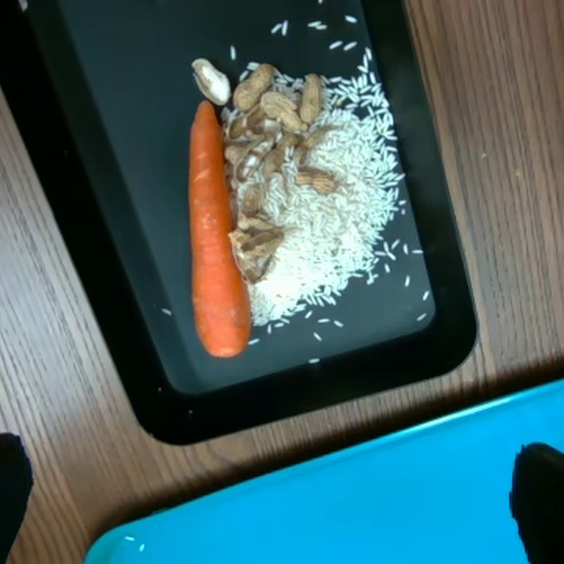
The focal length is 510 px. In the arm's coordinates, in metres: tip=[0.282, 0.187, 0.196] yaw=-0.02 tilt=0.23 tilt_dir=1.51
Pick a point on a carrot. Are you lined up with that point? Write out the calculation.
Carrot: at (220, 296)
Where the gripper would land: (269, 272)
Error right in the picture ≈ -0.025 m
Error up in the picture ≈ -0.013 m
Picture right, in the arm's axes = (cos(yaw), sin(yaw)) = (cos(-0.02), sin(-0.02)) = (1.000, -0.020)
Picture up, in the arm's axes = (-sin(yaw), cos(yaw)) = (0.020, 1.000)
Move = error right × picture right + error up × picture up = -0.025 × (1.000, -0.020) + (-0.013) × (0.020, 1.000) = (-0.025, -0.012) m
Target = tip + move = (0.282, 0.187) + (-0.025, -0.012) = (0.257, 0.175) m
Distance to move = √((-0.025)² + (-0.012)²) = 0.028 m
Lined up (within 0.02 m)? 0.028 ≥ 0.02, so no
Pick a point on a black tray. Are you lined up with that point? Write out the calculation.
Black tray: at (91, 57)
Where the gripper would land: (269, 272)
Error right in the picture ≈ -0.094 m
Error up in the picture ≈ 0.109 m
Picture right, in the arm's axes = (cos(yaw), sin(yaw)) = (cos(-0.02), sin(-0.02)) = (1.000, -0.020)
Picture up, in the arm's axes = (-sin(yaw), cos(yaw)) = (0.020, 1.000)
Move = error right × picture right + error up × picture up = -0.094 × (1.000, -0.020) + 0.109 × (0.020, 1.000) = (-0.092, 0.111) m
Target = tip + move = (0.282, 0.187) + (-0.092, 0.111) = (0.190, 0.298) m
Distance to move = √((-0.092)² + 0.111²) = 0.144 m
Lined up (within 0.02 m)? 0.144 ≥ 0.02, so no
